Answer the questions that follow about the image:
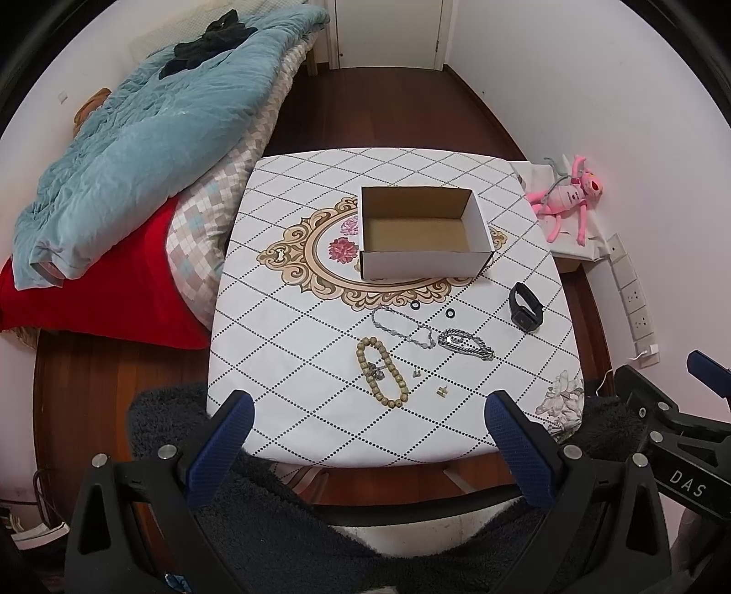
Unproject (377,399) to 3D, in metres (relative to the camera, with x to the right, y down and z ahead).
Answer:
(0.012, 0.109, 0.333)

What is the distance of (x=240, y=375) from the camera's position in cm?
34.5

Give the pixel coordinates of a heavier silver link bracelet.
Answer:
(466, 343)

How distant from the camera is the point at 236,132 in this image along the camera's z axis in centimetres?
48.1

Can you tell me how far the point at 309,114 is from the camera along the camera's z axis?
130.0 centimetres

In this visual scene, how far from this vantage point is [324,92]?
4.677ft

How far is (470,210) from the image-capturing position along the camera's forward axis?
0.397 m

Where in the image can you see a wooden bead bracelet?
[382,373]

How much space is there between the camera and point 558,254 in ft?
2.360

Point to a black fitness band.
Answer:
[527, 306]

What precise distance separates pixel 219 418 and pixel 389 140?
4.664ft

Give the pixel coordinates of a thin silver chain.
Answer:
[402, 325]

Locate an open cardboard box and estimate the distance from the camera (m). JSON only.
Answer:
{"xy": [425, 270], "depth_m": 0.379}

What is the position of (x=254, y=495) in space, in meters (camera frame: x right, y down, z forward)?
(-0.126, 0.207, 0.244)

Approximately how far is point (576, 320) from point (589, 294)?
11.0cm

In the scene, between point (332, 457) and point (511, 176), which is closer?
point (332, 457)

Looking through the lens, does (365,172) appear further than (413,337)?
Yes

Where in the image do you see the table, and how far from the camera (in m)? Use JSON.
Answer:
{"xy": [293, 411], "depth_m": 0.329}

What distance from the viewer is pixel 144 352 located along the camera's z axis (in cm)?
81.0

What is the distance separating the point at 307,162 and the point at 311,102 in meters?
1.337

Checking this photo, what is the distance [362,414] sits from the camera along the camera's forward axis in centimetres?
33.0

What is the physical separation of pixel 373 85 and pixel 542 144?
1.227 metres

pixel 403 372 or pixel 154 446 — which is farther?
pixel 403 372
